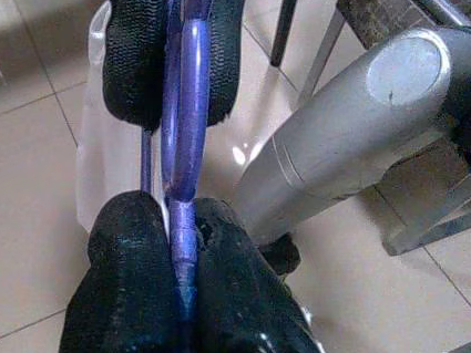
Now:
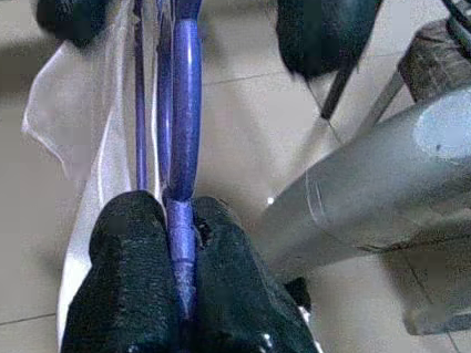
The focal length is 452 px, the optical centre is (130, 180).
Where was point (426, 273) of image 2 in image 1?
[395, 197]
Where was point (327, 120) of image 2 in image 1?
[277, 67]
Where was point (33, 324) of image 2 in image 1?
[39, 328]
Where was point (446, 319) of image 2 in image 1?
[420, 235]
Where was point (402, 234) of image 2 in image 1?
[371, 179]
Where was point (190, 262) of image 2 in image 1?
on the gripper
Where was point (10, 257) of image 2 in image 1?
out of view
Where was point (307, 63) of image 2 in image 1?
moved
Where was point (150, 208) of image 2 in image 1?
on the gripper
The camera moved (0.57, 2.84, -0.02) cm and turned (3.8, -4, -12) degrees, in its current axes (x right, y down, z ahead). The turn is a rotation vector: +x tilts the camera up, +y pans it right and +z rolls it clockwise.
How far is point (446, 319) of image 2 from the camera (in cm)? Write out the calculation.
Match in image 1: (420, 235)
Lens distortion: small
Without the rotation = (420, 235) rotated by (-3.8, 4, 12) degrees = (449, 336)
Disparity in y = 336 − 319 = 17 px
Pixels from centre = 336 − 180 = 156 px
Depth = (focal length × move down − pixels from centre × move ahead) / disparity = (452 × 2.84 − 156 × (-0.02)) / 17 = (1283.68 − (-3.12)) / 17 = 1286.8 / 17 = 75.7 cm
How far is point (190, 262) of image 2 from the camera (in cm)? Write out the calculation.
Match in image 1: it moves with the camera, so can't triangulate
Depth ≈ 7.3 cm
